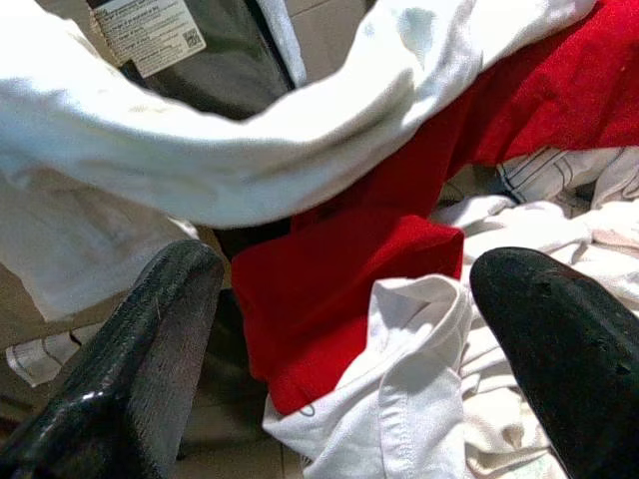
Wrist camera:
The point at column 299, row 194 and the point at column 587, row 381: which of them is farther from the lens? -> point at column 299, row 194
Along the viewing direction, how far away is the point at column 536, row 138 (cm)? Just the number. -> 23.4
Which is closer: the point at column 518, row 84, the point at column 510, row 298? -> point at column 510, row 298
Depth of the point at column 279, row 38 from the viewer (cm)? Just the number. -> 33.7
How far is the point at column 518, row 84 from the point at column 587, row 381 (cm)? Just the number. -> 20.5
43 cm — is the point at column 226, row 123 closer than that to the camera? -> Yes.
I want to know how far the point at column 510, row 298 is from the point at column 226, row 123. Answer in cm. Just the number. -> 14.3
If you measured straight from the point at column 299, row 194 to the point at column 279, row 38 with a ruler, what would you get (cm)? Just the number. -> 18.9
